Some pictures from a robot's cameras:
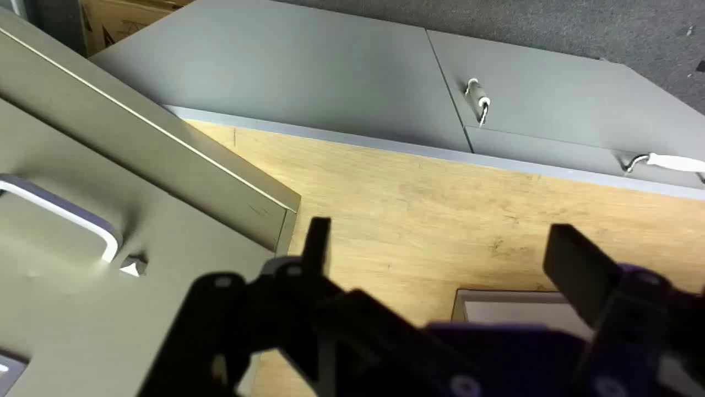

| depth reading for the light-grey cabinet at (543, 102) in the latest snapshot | 78cm |
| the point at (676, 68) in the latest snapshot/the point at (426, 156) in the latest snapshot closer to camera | the point at (426, 156) in the latest snapshot |
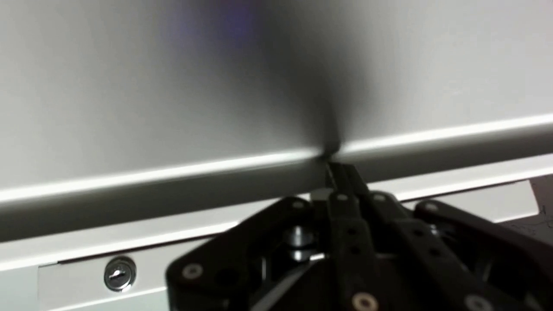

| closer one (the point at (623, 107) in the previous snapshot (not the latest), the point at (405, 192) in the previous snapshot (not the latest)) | the point at (405, 192) in the previous snapshot (not the latest) |
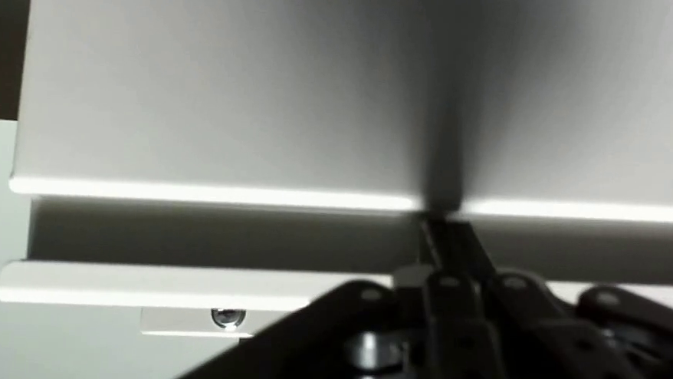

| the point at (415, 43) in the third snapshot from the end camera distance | 95cm |
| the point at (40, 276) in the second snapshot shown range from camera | 20cm |
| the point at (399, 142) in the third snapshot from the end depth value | 53cm |
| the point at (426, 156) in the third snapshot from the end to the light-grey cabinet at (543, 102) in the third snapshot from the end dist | 40cm |
